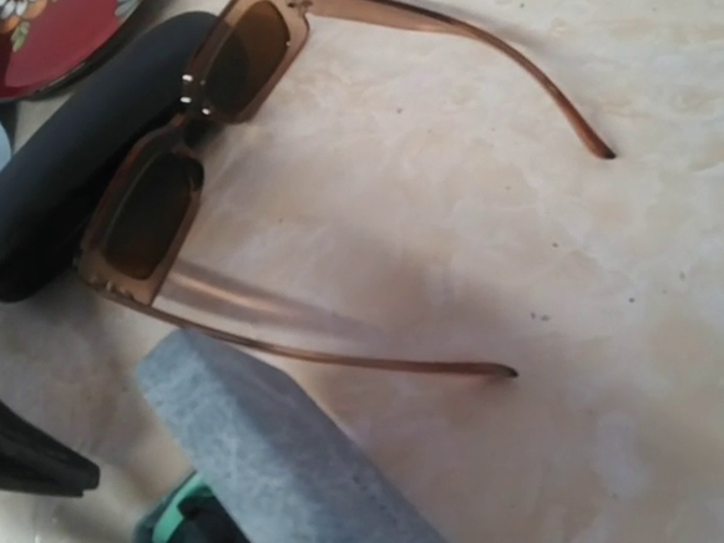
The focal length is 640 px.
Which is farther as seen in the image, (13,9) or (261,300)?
(13,9)

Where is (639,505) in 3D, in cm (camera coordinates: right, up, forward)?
(8.2, -6.9, 17.2)

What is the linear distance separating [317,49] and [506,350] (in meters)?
0.158

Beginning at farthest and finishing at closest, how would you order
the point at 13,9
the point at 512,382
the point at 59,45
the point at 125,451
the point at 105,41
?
the point at 13,9 > the point at 59,45 > the point at 105,41 > the point at 125,451 > the point at 512,382

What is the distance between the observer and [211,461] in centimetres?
12.6

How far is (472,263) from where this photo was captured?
21.5 centimetres

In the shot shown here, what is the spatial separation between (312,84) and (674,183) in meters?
0.151

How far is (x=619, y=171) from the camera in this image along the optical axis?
210 mm

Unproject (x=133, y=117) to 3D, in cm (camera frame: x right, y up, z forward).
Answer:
(-9.1, 6.2, 24.3)

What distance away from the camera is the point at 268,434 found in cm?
12.6

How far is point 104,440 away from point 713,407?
0.217 m

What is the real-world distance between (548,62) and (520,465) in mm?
149

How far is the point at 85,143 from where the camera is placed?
9.61 inches

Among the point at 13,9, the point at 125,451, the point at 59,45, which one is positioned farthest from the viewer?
the point at 13,9

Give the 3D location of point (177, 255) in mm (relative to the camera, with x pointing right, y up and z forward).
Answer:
(-76, 6, 255)

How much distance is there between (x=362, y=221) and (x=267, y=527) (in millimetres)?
136

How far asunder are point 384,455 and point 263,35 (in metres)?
0.172

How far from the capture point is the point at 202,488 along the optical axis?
202 mm

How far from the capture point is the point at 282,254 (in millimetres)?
240

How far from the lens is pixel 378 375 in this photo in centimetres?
21.1

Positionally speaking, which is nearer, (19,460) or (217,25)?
(19,460)

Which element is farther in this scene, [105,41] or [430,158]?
[105,41]

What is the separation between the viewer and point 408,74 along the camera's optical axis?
252 mm
